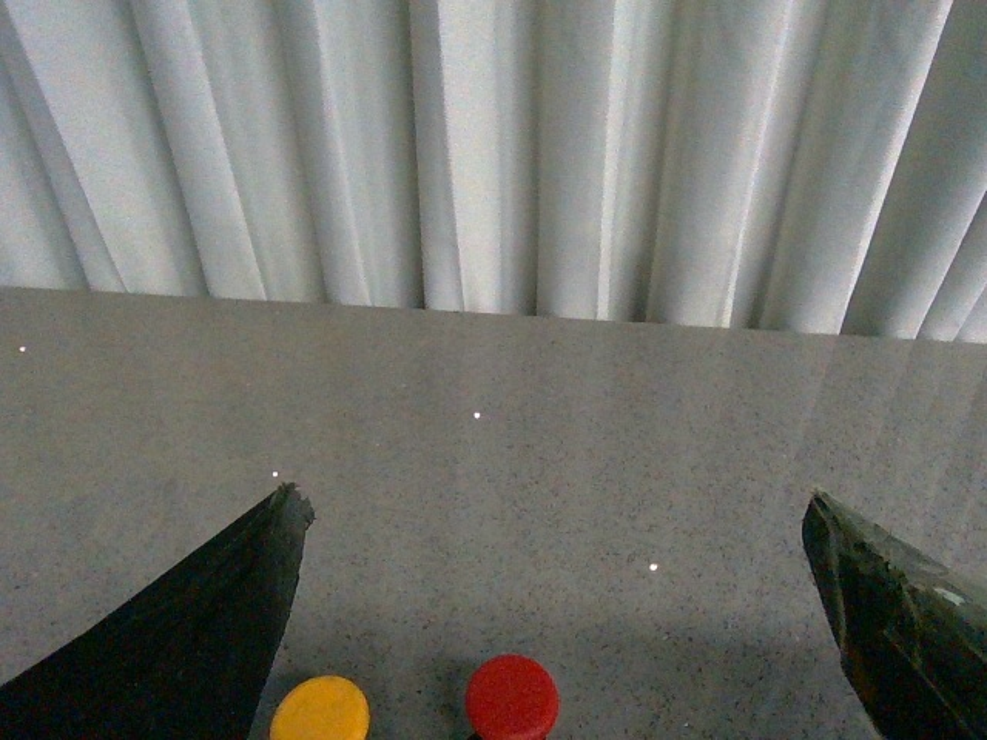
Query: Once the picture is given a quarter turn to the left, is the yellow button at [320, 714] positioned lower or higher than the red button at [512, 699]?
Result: Lower.
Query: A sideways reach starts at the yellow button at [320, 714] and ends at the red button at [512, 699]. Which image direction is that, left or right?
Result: Right.
